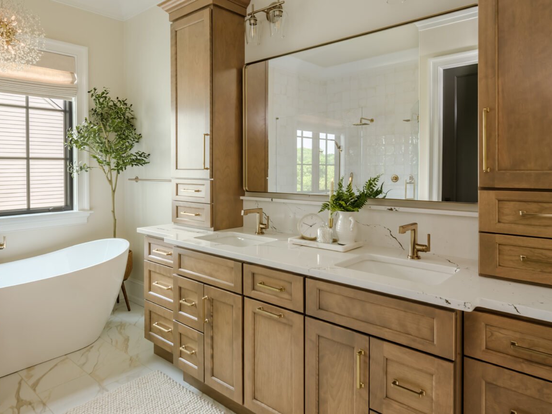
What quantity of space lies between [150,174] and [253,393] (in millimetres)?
2316

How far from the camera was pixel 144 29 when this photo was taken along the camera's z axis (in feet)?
11.8

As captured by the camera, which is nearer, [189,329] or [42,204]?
[189,329]

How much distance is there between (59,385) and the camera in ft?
7.61

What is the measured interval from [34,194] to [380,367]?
325 cm

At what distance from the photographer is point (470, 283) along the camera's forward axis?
146 centimetres

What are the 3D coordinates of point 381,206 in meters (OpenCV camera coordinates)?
(0.56, 0.00, 2.14)

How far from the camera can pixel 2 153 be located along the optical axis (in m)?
3.18

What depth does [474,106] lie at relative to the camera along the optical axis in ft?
5.76

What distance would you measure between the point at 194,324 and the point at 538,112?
189cm

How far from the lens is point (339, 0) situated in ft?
7.51

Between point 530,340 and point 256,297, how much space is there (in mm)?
1093

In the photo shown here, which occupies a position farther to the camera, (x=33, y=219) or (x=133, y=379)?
(x=33, y=219)

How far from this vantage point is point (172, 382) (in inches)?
94.5

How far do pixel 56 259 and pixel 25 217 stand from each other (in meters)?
0.45

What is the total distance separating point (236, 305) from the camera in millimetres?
1979

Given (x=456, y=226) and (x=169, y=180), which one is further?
(x=169, y=180)

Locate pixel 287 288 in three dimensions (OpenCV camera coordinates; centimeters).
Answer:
(5, 37, 177)

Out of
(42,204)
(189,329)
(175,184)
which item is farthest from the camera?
(42,204)

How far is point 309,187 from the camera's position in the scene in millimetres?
2451

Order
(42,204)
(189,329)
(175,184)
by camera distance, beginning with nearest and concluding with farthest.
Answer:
1. (189,329)
2. (175,184)
3. (42,204)

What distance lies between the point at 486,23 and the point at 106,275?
264 centimetres

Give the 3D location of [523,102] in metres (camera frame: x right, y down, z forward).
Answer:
(0.86, -0.37, 1.41)
